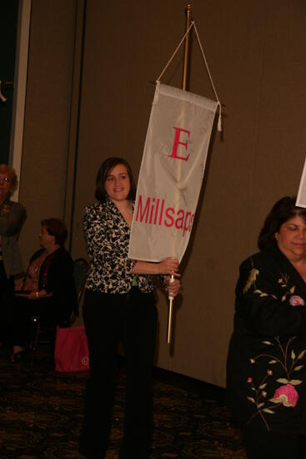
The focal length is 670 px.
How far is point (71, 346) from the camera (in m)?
5.539
